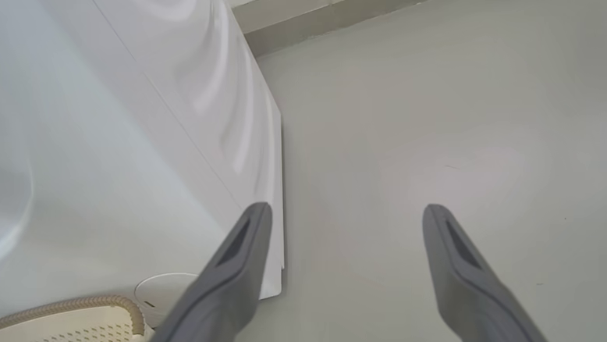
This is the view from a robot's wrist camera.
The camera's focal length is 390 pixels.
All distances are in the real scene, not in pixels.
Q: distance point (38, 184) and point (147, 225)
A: ~100mm
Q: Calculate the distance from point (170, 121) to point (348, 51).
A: 708mm
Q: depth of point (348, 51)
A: Its depth is about 984mm.
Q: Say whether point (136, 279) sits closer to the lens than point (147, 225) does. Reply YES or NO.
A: NO
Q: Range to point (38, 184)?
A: I'd say 359mm.
